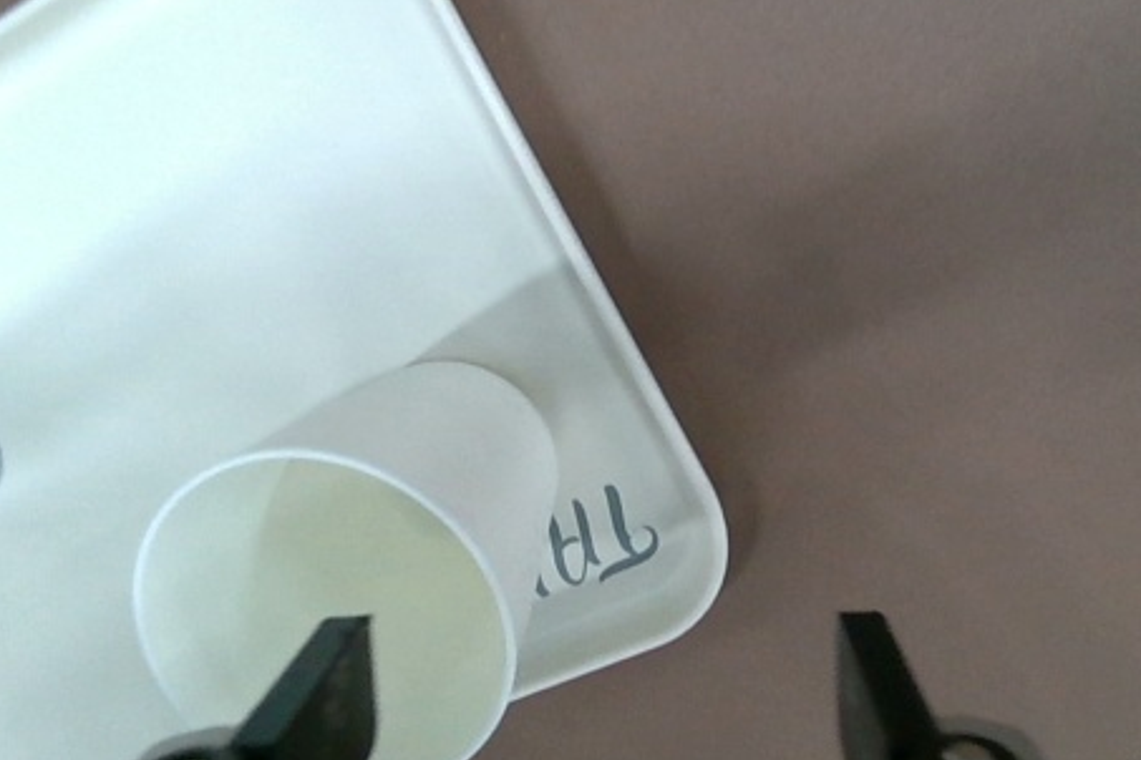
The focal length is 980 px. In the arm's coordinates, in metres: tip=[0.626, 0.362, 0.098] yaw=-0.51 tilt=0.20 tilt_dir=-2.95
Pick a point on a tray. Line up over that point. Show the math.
Tray: at (222, 184)
Going straight down, the gripper lands at: (678, 436)
Offset right in the picture ≈ -0.120 m
Offset up in the picture ≈ 0.063 m
Picture right, in the arm's axes = (cos(yaw), sin(yaw)) = (cos(-0.51), sin(-0.51)) = (0.873, -0.488)
Picture up, in the arm's axes = (-sin(yaw), cos(yaw)) = (0.488, 0.873)
Move = offset right × picture right + offset up × picture up = -0.120 × (0.873, -0.488) + 0.063 × (0.488, 0.873) = (-0.074, 0.114) m
Goal = tip + move = (0.626, 0.362) + (-0.074, 0.114) = (0.552, 0.476) m
Distance to move = √((-0.074)² + 0.114²) = 0.136 m
Lined up before moving (within 0.02 m)? 0.136 ≥ 0.02, so no
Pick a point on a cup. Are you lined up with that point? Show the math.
Cup: at (235, 564)
Going straight down, the gripper lands at: (678, 436)
Offset right in the picture ≈ -0.093 m
Offset up in the picture ≈ -0.014 m
Picture right, in the arm's axes = (cos(yaw), sin(yaw)) = (cos(-0.51), sin(-0.51)) = (0.873, -0.488)
Picture up, in the arm's axes = (-sin(yaw), cos(yaw)) = (0.488, 0.873)
Move = offset right × picture right + offset up × picture up = -0.093 × (0.873, -0.488) + (-0.014) × (0.488, 0.873) = (-0.088, 0.033) m
Goal = tip + move = (0.626, 0.362) + (-0.088, 0.033) = (0.538, 0.395) m
Distance to move = √((-0.088)² + 0.033²) = 0.094 m
Lined up (within 0.02 m)? 0.094 ≥ 0.02, so no
